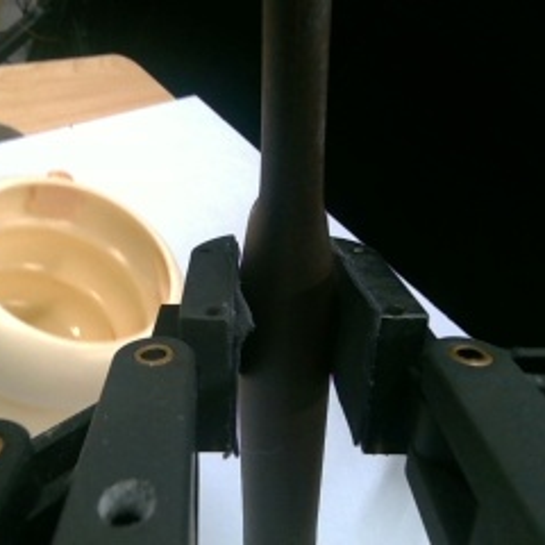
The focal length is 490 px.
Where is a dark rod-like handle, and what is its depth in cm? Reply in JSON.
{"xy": [291, 171], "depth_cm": 8.7}
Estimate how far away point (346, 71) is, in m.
1.112
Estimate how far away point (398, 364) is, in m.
0.078
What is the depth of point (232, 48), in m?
1.185
